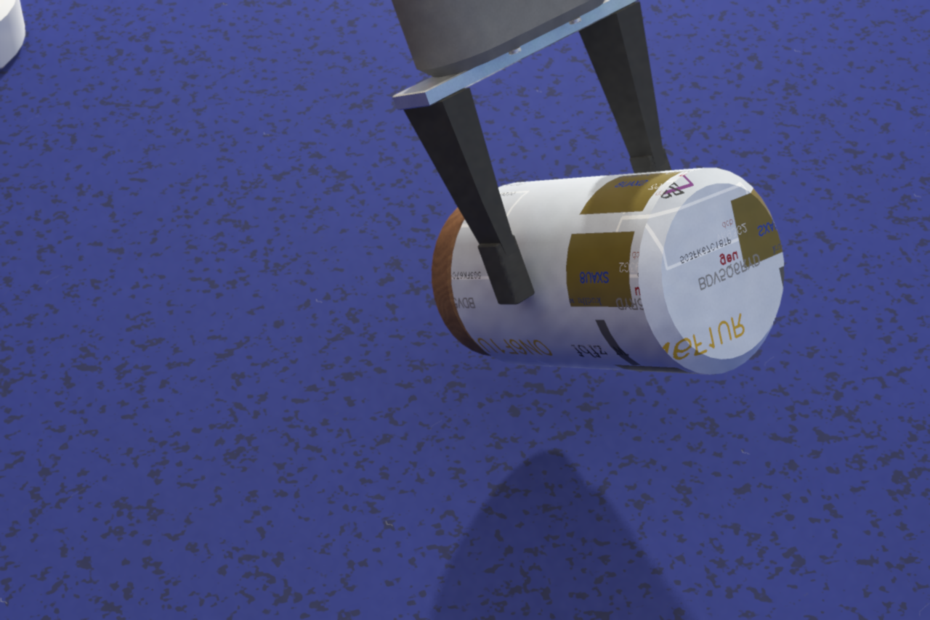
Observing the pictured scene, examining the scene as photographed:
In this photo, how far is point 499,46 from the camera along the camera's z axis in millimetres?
654

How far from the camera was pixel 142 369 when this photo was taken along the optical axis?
0.810 meters

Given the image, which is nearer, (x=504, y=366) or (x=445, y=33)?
(x=445, y=33)

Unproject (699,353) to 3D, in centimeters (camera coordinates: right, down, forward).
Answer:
(8.8, 1.6, 65.1)

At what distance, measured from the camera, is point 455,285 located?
72.6 centimetres

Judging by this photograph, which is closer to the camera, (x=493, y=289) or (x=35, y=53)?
(x=493, y=289)

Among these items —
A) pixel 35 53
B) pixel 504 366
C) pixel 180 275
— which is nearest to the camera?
pixel 504 366

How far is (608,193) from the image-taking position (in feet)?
2.205

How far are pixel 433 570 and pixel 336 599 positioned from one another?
0.135 feet

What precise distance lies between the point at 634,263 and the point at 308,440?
0.650ft

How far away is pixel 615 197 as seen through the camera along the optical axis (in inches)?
26.22

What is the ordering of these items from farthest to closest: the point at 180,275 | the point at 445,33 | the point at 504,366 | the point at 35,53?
the point at 35,53
the point at 180,275
the point at 504,366
the point at 445,33

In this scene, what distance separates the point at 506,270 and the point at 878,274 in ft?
0.847

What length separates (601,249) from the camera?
656mm

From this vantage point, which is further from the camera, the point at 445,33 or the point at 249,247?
the point at 249,247

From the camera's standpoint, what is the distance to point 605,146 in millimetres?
950

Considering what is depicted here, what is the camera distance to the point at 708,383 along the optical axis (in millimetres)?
791

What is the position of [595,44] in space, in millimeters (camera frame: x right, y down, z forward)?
(54, -109, 717)

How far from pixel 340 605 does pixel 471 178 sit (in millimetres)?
178

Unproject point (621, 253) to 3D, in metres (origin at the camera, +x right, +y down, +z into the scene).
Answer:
(0.058, -0.021, 0.647)

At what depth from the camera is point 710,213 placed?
654 mm

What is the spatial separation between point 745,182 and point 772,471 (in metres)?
0.141

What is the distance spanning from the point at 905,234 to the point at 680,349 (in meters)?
0.276
